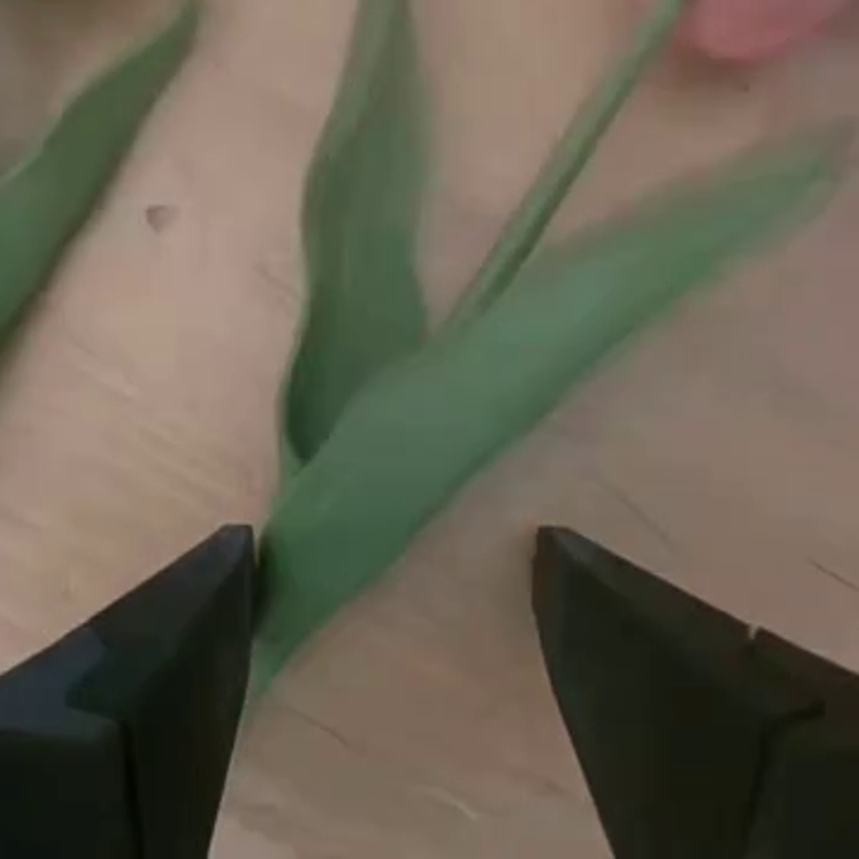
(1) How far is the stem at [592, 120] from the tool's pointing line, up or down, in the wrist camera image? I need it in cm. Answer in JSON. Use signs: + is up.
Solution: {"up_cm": 5.8}
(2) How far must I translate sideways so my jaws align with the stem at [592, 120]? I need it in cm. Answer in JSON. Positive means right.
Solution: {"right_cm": 2.6}
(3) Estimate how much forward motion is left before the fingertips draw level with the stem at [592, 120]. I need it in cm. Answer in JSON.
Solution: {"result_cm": 1.9}
